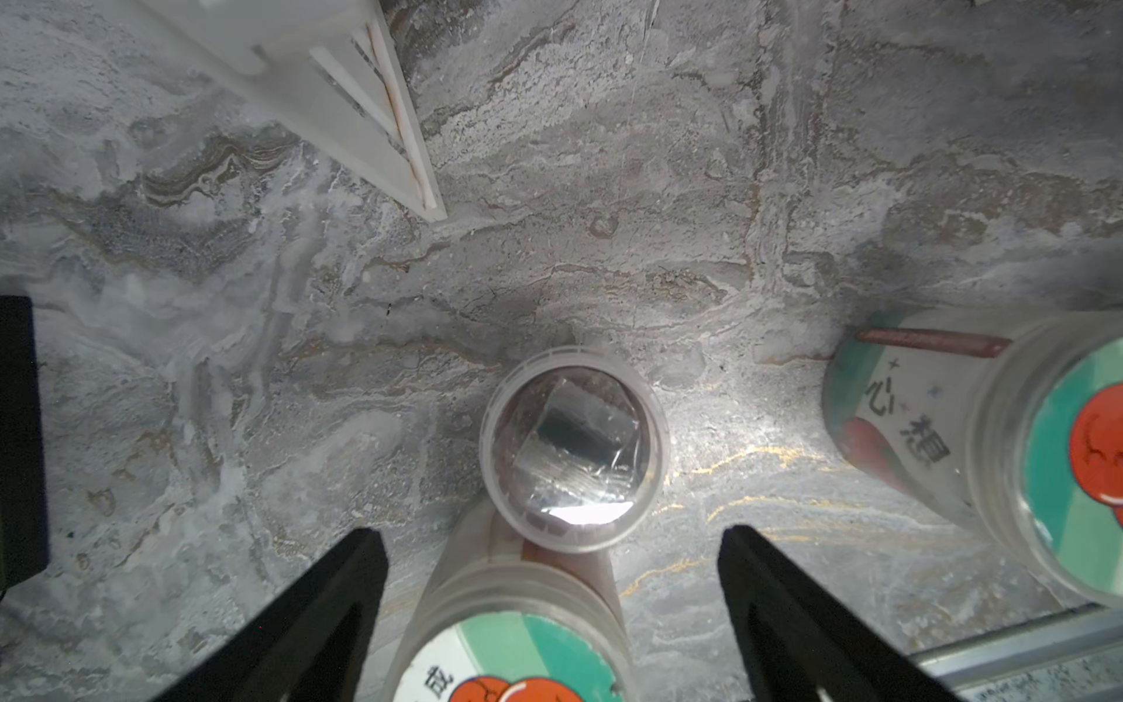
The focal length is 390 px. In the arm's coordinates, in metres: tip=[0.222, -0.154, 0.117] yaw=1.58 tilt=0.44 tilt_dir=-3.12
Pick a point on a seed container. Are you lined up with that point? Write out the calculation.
Seed container: pixel (574, 449)
Where the gripper would land: (554, 471)
Offset right in the picture: about 0.008 m
Offset up in the picture: about 0.007 m
Picture right, in the arm's axes = (cos(yaw), sin(yaw)) = (cos(1.58), sin(1.58)) = (-0.009, 1.000)
Picture up, in the arm's axes = (-sin(yaw), cos(yaw)) = (-1.000, -0.009)
Move = offset right * picture right + offset up * picture up = 0.008 * (-0.009, 1.000) + 0.007 * (-1.000, -0.009) = (-0.007, 0.008) m
New position = tip + move = (0.222, -0.154) + (-0.007, 0.008) = (0.215, -0.146) m
Length of the move = sqrt((-0.007)^2 + 0.008^2) = 0.011 m
Lined up (within 0.02 m)? 0.011 < 0.02, so yes
